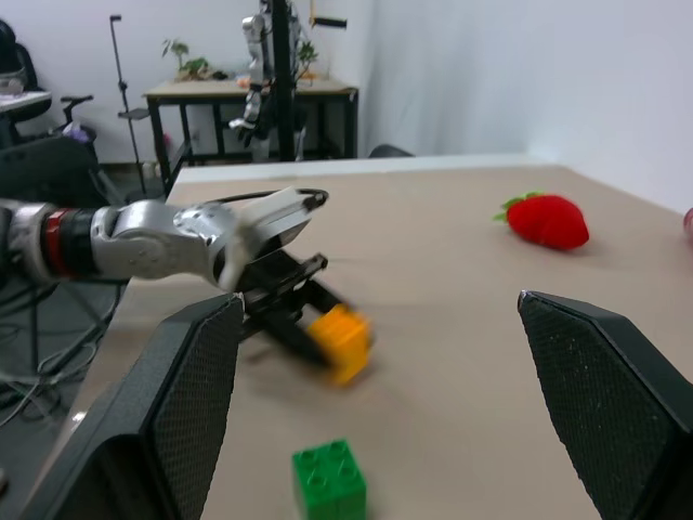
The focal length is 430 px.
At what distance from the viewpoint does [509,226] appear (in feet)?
1.914

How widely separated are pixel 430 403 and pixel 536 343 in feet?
0.697

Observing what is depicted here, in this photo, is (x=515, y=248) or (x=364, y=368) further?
(x=515, y=248)

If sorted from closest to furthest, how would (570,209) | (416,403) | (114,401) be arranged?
(114,401), (416,403), (570,209)

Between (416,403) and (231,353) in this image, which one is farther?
(416,403)

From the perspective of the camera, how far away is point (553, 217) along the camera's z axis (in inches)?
20.09

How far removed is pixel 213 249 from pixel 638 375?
292 mm

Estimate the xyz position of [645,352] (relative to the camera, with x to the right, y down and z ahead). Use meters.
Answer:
(0.049, 0.015, 0.069)

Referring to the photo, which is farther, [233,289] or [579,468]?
[233,289]

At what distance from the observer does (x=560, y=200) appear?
523 mm

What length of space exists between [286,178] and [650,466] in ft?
2.570

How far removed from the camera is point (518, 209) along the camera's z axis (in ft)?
1.759

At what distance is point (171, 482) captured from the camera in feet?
0.206

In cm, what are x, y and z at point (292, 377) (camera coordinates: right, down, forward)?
(-3.6, 8.7, 31.4)

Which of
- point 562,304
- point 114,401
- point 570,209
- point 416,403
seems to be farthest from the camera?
point 570,209

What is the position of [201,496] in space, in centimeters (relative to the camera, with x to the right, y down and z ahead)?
(-2.4, 4.1, 7.3)

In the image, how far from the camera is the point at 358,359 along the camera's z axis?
306mm

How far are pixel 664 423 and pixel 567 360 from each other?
24 millimetres

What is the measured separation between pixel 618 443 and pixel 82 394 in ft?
1.082

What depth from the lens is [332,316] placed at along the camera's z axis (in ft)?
1.042

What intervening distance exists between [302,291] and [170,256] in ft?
0.352

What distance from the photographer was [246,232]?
31.5 cm

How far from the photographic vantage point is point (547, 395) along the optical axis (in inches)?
3.63
